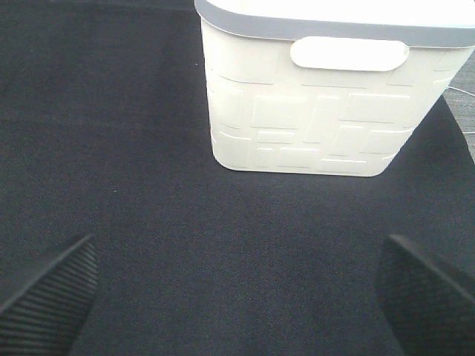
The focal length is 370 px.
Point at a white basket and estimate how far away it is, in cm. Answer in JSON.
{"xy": [319, 111], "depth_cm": 33.9}
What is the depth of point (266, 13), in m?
0.27
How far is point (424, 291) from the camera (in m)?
0.09
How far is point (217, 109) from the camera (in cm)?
35.4
